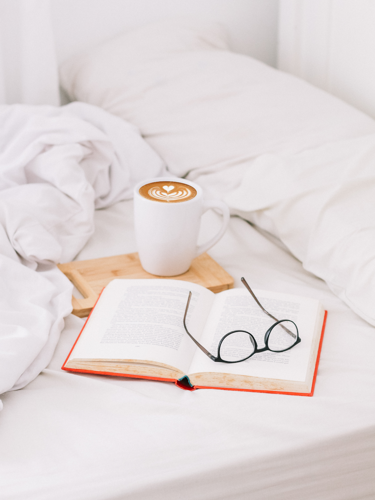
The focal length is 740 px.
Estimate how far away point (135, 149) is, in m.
1.228
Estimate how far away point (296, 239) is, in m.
0.991
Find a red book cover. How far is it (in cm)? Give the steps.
Pixel: (185, 378)
Edges: (65, 362), (315, 376)
Apparent size = √((315 - 65)² + (376 - 362)²) = 250 px
True size ≈ 26.6 cm
Depth = focal length × true size / apparent size = 740 × 26.6 / 250 = 78.7 cm
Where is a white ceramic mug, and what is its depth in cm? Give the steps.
Pixel: (172, 229)
Edges: (147, 271), (199, 186)
Apparent size = √((199 - 147)² + (271 - 186)²) = 100 px
True size ≈ 12.6 cm
Depth = focal length × true size / apparent size = 740 × 12.6 / 100 = 93.2 cm
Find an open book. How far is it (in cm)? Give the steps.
Pixel: (174, 355)
Edges: (82, 329), (320, 345)
Apparent size = √((320 - 82)² + (345 - 329)²) = 239 px
True size ≈ 26.4 cm
Depth = focal length × true size / apparent size = 740 × 26.4 / 239 = 81.7 cm
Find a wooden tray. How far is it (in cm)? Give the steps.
Pixel: (132, 269)
Edges: (71, 279), (225, 272)
Apparent size = √((225 - 71)² + (279 - 272)²) = 154 px
True size ≈ 20.3 cm
Depth = focal length × true size / apparent size = 740 × 20.3 / 154 = 97.5 cm
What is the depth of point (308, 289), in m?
0.938
